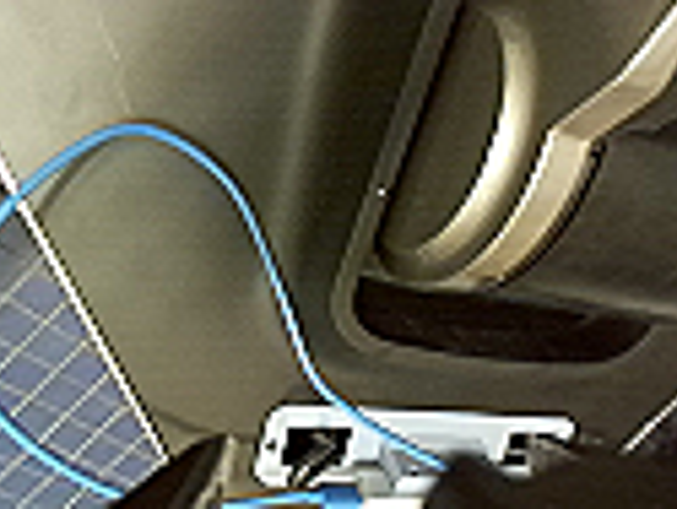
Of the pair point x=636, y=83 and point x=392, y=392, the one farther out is point x=392, y=392.
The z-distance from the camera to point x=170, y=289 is 22 cm.
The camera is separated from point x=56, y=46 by 18 cm.
